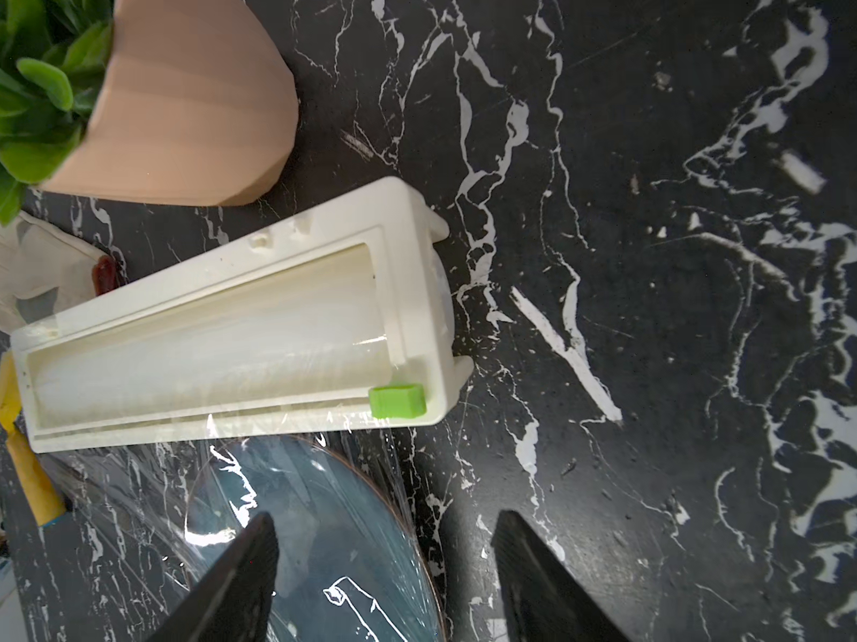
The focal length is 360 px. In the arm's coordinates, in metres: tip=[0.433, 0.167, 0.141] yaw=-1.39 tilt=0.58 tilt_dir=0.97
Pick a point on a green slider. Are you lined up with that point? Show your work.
Green slider: at (396, 401)
Going straight down, the gripper lands at: (482, 406)
Offset right in the image ≈ -0.017 m
Offset up in the image ≈ 0.020 m
Image right, in the arm's axes = (cos(yaw), sin(yaw)) = (cos(-1.39), sin(-1.39)) = (0.180, -0.984)
Image up, in the arm's axes = (-sin(yaw), cos(yaw)) = (0.984, 0.180)
Move = offset right × image right + offset up × image up = -0.017 × (0.180, -0.984) + 0.020 × (0.984, 0.180) = (0.017, 0.020) m
Goal = tip + move = (0.433, 0.167) + (0.017, 0.020) = (0.450, 0.187) m
Distance to move = √(0.017² + 0.020²) = 0.026 m
Lined up (within 0.02 m)? 0.026 ≥ 0.02, so no
